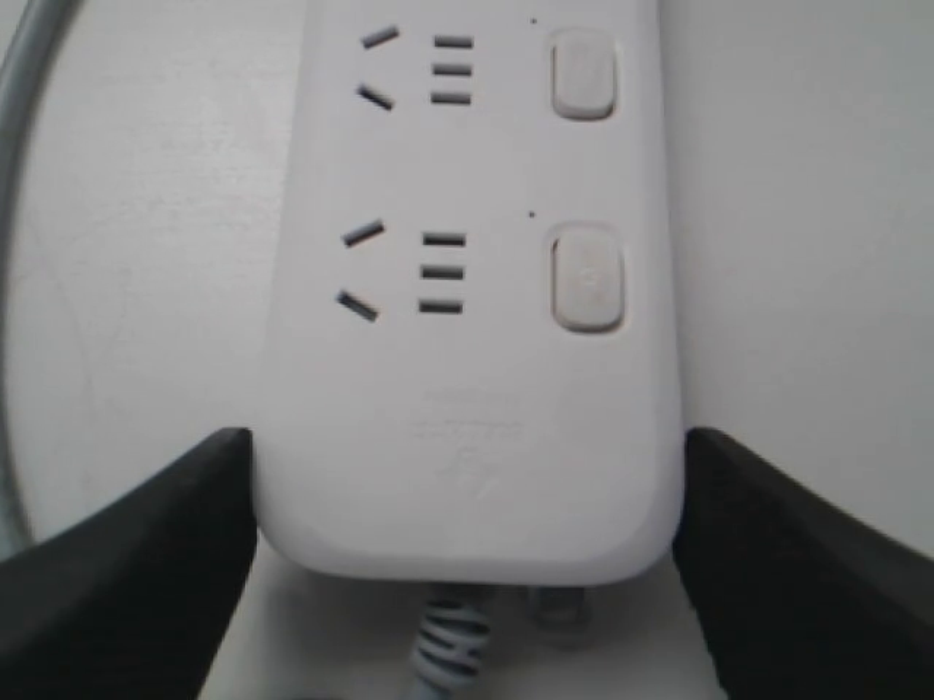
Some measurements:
The switches lie roughly 4.3 cm from the fingertips.
The alignment correction needed for the power strip in the end effector's frame is 0.1 cm to the left and 2.4 cm up.
